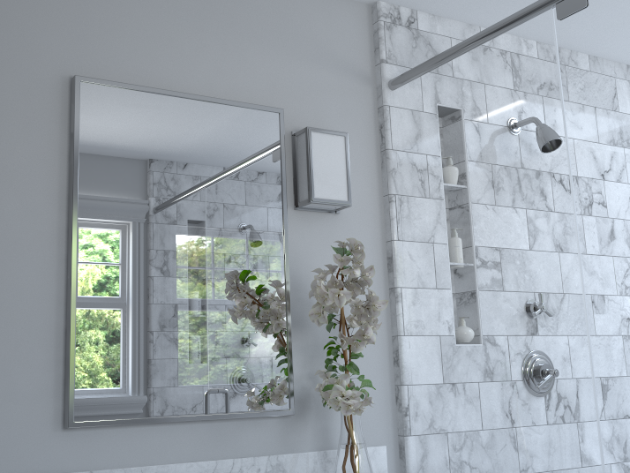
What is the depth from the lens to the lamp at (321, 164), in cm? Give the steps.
Edges: (320, 128), (323, 211)
Actual size across the view ≈ 27.2 cm
Size in the image = √((323 − 320)² + (211 − 128)²) = 83 px
Focal length ≈ 780 px
Depth = focal length × actual size / size in the image = 780 × 27.2 / 83 = 255.6 cm
